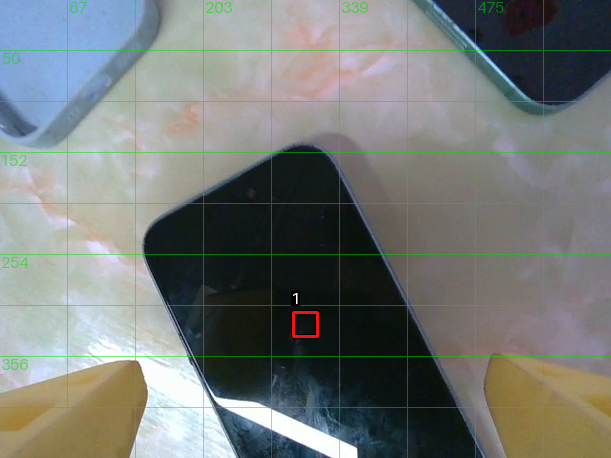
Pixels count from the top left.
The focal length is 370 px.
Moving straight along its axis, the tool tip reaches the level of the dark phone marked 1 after 2.2 cm.
